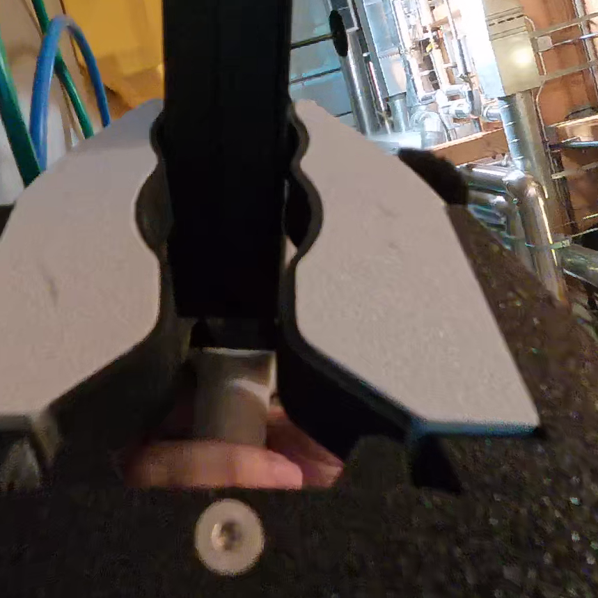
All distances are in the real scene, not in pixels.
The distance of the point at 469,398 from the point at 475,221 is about 3 centimeters.
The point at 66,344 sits 7 centimeters from the camera.
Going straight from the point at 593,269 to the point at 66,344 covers 400 centimeters.
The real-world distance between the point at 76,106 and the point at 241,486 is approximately 21 centimeters.
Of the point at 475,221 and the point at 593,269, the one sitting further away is the point at 593,269.
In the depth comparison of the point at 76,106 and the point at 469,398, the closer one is the point at 469,398.
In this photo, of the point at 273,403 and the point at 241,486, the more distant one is the point at 273,403.
